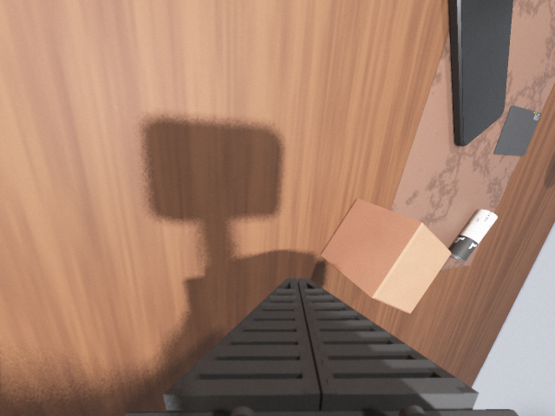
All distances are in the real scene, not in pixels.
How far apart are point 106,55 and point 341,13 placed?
131mm

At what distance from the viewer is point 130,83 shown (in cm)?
10.2

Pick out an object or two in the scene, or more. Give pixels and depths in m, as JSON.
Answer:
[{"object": "battery", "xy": [472, 235], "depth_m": 0.276}, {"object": "block", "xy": [386, 254], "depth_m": 0.148}, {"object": "card", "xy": [517, 132], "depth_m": 0.270}, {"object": "phone", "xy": [478, 64], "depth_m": 0.189}]

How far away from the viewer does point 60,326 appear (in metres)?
0.122

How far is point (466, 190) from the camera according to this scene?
26.4cm

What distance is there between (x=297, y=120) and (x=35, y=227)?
14.9 centimetres

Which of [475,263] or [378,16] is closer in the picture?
[378,16]

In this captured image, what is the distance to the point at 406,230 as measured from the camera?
0.476ft

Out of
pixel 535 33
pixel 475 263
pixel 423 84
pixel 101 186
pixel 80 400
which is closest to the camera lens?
pixel 101 186

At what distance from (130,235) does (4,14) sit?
0.098m

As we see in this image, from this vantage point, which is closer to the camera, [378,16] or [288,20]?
[288,20]

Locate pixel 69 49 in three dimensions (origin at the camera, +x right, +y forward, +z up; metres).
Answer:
(-0.086, 0.091, 0.065)

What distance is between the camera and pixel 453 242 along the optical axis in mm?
291

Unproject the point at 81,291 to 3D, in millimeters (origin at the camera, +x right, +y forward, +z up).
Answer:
(-108, 121, -46)

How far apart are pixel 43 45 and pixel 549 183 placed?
2.070 feet

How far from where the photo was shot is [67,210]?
4.21 inches

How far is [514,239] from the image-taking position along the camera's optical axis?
1.283 ft

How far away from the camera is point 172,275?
0.459 ft
